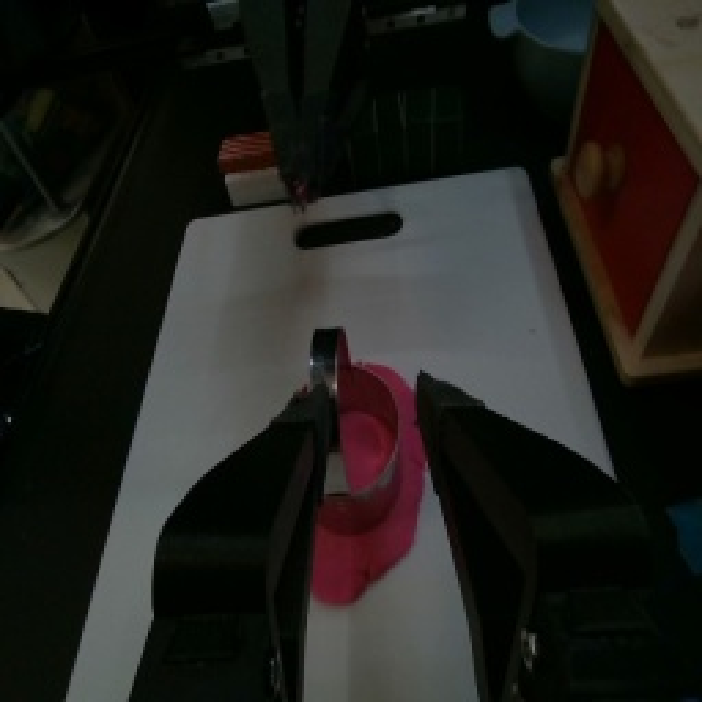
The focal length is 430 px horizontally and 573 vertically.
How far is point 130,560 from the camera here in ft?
0.738

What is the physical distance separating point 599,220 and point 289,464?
0.250 metres

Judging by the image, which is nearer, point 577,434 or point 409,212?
point 577,434

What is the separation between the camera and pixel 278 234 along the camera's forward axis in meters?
0.336

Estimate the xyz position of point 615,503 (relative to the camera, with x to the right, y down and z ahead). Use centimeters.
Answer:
(4.6, 1.9, 7.3)

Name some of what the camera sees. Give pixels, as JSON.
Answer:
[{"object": "cutter", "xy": [324, 385]}]

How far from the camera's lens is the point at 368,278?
292 millimetres

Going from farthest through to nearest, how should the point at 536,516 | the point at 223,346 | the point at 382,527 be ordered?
the point at 223,346 → the point at 382,527 → the point at 536,516

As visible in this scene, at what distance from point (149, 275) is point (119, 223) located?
8.3 centimetres

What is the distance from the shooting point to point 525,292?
25.9 centimetres

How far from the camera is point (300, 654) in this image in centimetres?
10.0

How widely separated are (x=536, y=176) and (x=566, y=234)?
51 millimetres

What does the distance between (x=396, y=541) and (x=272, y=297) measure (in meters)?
0.158

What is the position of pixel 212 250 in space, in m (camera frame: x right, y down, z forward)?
(-0.109, -0.061, 0.343)

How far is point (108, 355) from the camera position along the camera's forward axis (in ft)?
1.012

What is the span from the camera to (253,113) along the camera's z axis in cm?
44.7

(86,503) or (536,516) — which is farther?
(86,503)

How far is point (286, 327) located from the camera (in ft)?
0.934
